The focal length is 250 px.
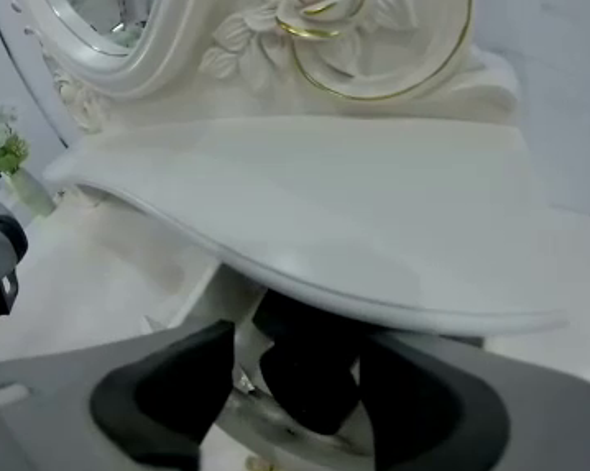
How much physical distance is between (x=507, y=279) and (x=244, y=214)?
0.407ft

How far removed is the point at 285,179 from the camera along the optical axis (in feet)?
0.473

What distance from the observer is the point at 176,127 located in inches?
10.36

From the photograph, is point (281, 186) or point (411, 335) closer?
point (411, 335)

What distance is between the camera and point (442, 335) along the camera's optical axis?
0.264ft

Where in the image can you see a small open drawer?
(298, 437)

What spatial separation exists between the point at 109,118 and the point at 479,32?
0.511 meters

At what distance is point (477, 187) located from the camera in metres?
0.105

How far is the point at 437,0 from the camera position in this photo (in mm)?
86

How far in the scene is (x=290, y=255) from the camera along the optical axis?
0.358 feet

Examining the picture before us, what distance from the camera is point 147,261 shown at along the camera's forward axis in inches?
10.47

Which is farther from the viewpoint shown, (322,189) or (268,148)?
(268,148)

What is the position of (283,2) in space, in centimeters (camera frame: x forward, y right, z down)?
(11.2, -0.7, -14.1)

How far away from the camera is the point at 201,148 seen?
0.203 meters

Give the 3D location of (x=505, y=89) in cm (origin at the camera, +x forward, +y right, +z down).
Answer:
(10.6, 12.8, -8.4)

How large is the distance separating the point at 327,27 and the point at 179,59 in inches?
5.92

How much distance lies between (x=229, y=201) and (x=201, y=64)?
0.494 ft

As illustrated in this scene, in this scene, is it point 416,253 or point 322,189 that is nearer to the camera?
point 416,253
